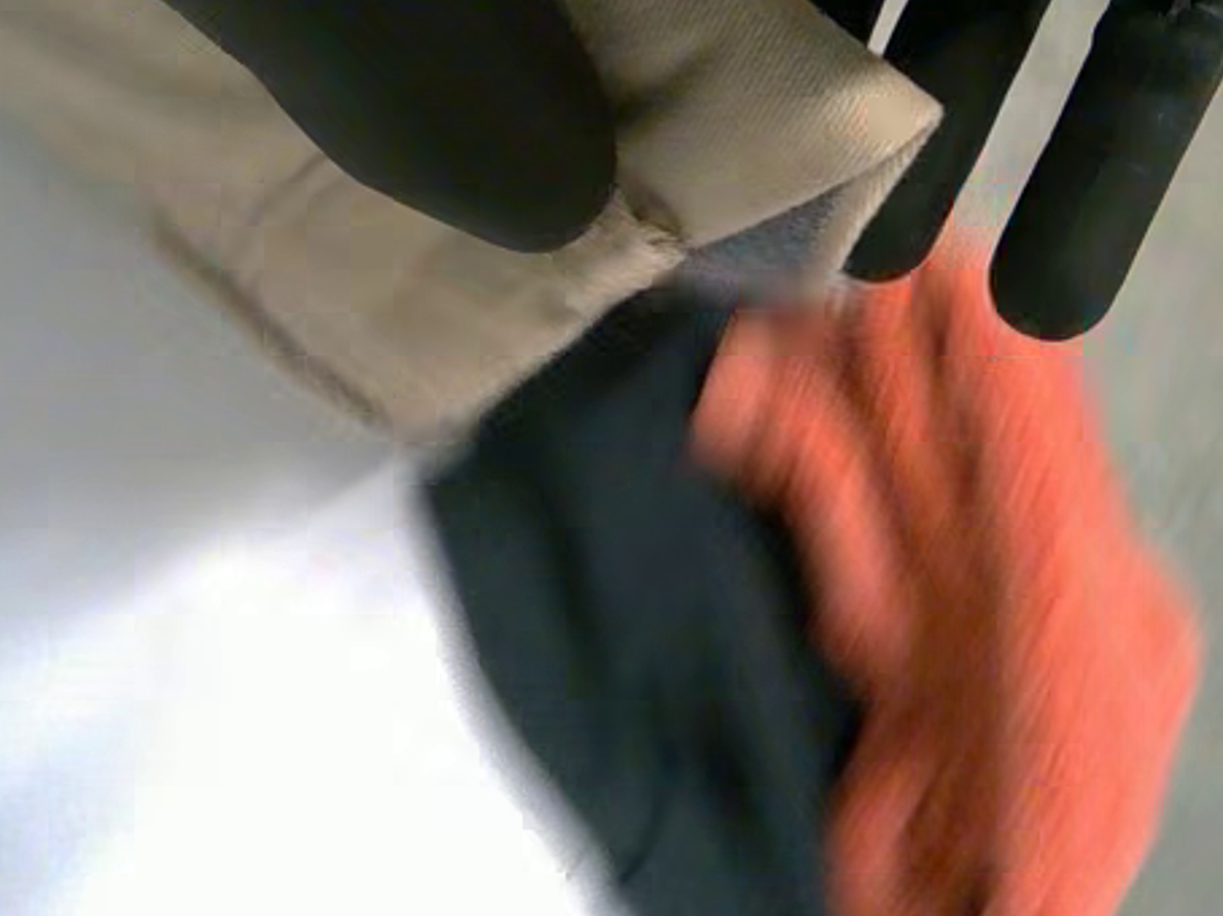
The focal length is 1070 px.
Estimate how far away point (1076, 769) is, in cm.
21.7
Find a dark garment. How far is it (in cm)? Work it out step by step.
Position in the image: (634, 607)
Edges: (503, 701), (805, 602)
Size in pixels = √((805 − 503)² + (701 − 602)²) = 318 px
Physical size ≈ 7.3 cm
Depth = focal length × physical size / size in pixels = 1070 × 7.3 / 318 = 24.6 cm
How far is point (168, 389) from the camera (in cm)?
20.1
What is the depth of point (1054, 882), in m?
0.220
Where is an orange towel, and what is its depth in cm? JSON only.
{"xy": [1011, 634], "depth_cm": 21.9}
